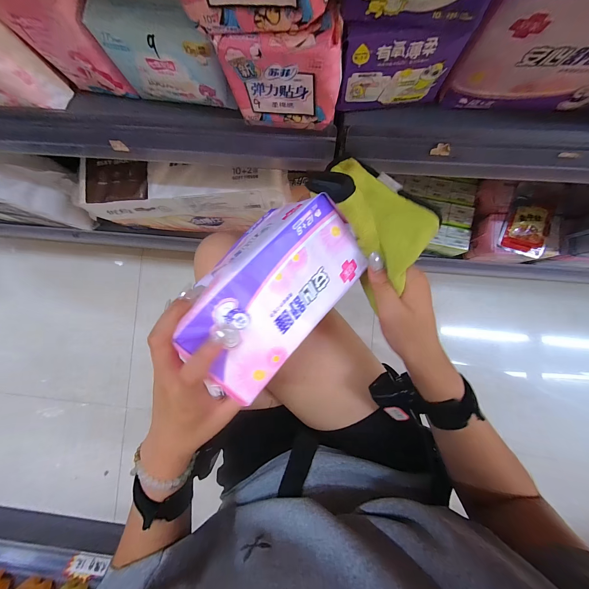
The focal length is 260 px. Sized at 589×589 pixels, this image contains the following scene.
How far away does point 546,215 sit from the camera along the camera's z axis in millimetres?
545

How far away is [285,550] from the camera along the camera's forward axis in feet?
0.830

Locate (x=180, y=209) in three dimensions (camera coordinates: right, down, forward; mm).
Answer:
(-223, -167, 515)

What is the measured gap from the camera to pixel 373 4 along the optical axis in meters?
0.192

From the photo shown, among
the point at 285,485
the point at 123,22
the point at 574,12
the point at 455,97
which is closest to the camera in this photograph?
the point at 574,12

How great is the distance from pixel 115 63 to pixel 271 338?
1.025ft

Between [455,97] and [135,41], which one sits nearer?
[135,41]

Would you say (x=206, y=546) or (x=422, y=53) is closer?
(x=422, y=53)

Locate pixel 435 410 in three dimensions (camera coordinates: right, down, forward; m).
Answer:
(0.147, 0.121, 0.274)

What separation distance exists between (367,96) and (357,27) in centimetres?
6.5

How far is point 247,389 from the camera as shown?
20.5 centimetres

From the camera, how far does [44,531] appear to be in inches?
36.23

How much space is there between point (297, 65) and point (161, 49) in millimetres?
126

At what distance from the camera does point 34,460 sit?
1041 millimetres

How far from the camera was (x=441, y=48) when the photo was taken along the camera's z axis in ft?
0.721

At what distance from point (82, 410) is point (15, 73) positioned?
1280 millimetres

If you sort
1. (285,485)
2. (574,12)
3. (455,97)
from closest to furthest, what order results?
(574,12), (455,97), (285,485)

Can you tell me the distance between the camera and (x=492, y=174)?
1.193 feet

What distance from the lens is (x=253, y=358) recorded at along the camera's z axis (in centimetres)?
20.3

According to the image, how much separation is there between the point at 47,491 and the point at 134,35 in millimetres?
1460

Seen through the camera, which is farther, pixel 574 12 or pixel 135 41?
pixel 135 41

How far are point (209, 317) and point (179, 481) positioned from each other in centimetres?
17.9

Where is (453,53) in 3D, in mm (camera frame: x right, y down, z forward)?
(137, -208, 226)
